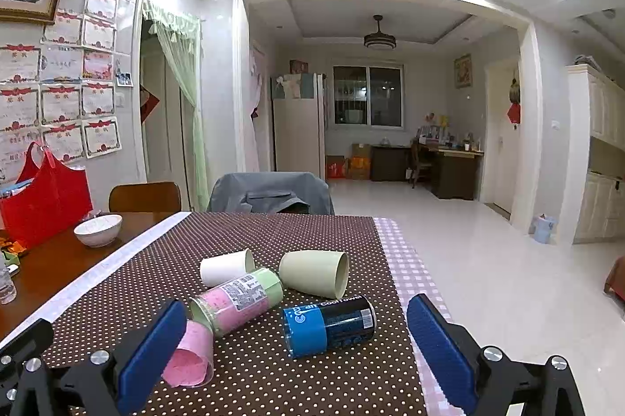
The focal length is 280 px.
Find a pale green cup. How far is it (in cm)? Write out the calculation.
Pixel: (316, 272)
Endpoints: (312, 295), (315, 250)
Size in pixels = sqrt((315 - 312)^2 + (295 - 250)^2) = 45 px
Actual size ≈ 7.2 cm
Distance = focal length * actual size / size in pixels = 280 * 7.2 / 45 = 44.8 cm
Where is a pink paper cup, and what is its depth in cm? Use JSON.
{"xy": [191, 358], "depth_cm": 26.5}
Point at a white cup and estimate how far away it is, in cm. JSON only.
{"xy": [227, 267], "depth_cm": 44.0}
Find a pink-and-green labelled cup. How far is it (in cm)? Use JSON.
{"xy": [238, 300], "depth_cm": 34.9}
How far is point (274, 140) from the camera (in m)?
3.890
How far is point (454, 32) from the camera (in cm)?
277.8
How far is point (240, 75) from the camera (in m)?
2.223
